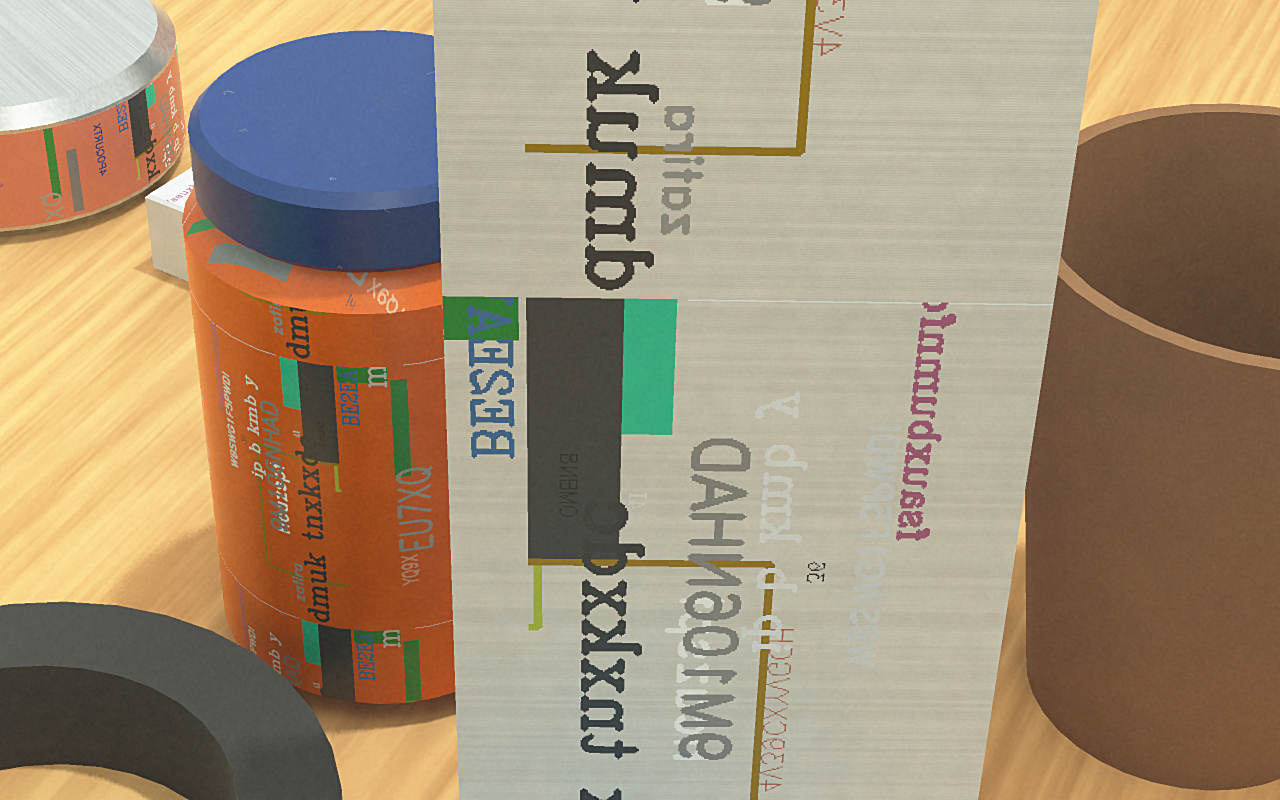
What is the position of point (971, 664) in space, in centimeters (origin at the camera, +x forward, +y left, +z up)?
(30.1, -4.3, -3.4)

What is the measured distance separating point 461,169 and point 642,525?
5.4 centimetres

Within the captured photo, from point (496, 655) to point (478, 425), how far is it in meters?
0.037

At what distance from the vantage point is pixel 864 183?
25.9 cm

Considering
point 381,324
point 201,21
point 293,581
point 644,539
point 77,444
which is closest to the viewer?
point 644,539

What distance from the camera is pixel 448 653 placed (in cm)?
42.4

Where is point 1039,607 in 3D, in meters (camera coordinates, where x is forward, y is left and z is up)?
(0.425, -0.072, -0.038)

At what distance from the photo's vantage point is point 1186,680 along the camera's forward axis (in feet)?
1.326

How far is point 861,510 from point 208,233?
0.149m

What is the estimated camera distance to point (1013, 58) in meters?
0.250

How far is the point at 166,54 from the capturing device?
0.573m

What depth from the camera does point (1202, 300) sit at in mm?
436

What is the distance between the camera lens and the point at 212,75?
0.631m

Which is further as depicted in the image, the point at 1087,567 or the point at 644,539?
the point at 1087,567

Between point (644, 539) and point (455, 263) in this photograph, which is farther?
point (644, 539)

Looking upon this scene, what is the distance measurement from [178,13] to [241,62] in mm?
268

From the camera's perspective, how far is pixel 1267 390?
35.7cm
